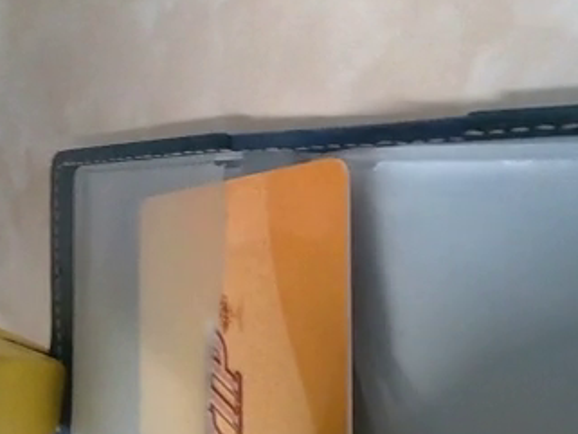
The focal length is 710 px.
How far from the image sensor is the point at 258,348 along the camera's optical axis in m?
0.112

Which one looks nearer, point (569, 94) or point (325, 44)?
point (569, 94)

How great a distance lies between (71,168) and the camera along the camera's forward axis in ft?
0.532

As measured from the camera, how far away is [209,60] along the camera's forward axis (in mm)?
133

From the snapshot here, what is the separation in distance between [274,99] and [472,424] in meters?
0.061

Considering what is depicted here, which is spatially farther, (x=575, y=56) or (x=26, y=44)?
(x=26, y=44)

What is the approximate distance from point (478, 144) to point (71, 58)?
10.4cm

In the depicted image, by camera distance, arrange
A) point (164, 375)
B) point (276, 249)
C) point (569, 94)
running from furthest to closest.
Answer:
point (164, 375), point (276, 249), point (569, 94)

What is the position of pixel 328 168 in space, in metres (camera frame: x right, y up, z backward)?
(0.006, 0.007, -0.105)

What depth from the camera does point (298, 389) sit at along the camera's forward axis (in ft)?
0.342

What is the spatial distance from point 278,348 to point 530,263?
0.131 ft

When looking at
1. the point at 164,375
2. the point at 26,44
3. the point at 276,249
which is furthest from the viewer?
the point at 26,44

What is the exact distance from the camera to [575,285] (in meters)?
0.085

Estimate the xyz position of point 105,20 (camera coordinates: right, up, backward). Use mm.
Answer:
(-39, 41, -156)

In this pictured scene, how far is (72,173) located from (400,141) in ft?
0.284

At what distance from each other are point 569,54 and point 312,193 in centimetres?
4.0

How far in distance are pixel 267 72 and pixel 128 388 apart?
0.070 m

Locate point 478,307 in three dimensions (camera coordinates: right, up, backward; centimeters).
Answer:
(2.5, -1.2, -9.4)

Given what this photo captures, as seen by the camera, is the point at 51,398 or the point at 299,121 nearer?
the point at 299,121

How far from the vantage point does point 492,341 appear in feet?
0.302

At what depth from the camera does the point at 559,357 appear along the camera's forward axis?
8.6 centimetres

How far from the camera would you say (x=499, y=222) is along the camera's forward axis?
9.3 cm

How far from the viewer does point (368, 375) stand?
0.105 meters
